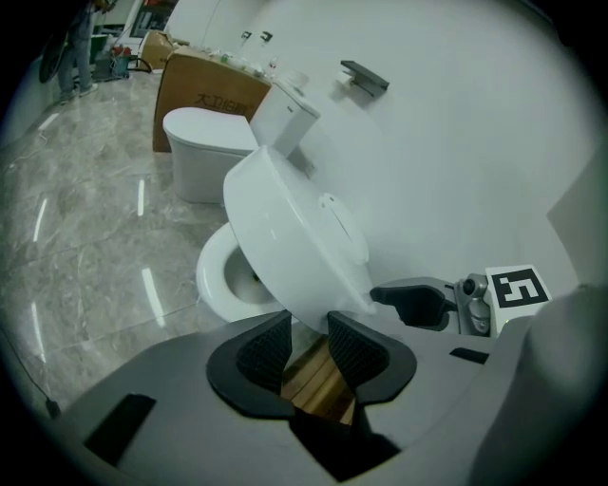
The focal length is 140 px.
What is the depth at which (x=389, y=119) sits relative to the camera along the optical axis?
1.578 feet

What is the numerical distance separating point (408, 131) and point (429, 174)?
0.211m

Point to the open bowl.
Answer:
(227, 276)

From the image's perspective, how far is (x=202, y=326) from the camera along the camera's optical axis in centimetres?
48.0

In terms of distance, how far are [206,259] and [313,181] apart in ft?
2.348

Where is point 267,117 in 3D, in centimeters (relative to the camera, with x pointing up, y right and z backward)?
(62.0, -19.3, -56.8)

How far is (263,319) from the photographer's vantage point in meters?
0.079

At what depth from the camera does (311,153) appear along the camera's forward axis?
0.783 meters

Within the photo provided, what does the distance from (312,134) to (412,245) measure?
82.0 cm

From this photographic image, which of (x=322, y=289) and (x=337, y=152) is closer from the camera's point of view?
(x=322, y=289)

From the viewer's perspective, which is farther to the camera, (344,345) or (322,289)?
(322,289)

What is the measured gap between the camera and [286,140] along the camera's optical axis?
1.886 feet

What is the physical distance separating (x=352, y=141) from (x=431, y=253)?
2.102ft

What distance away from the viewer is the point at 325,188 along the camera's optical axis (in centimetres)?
77.2

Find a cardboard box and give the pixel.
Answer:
(204, 90)

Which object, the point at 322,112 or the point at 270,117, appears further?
the point at 322,112

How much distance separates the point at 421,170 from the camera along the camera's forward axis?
463 millimetres

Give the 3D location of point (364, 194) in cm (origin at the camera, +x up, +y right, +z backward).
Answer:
(22.9, 27.8, -64.4)

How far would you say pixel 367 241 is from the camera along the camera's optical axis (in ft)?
2.212
